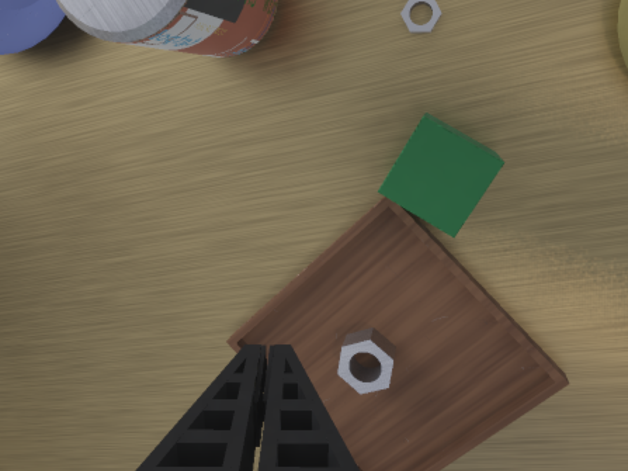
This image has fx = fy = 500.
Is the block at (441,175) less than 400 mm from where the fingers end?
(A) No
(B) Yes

(B) Yes

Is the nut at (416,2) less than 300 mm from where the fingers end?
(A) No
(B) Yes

(B) Yes

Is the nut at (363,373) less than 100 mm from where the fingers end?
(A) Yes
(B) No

(B) No

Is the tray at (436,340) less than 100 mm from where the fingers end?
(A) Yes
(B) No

(B) No

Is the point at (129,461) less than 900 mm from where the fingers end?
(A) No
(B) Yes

(B) Yes

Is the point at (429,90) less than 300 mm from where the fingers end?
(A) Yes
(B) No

(A) Yes

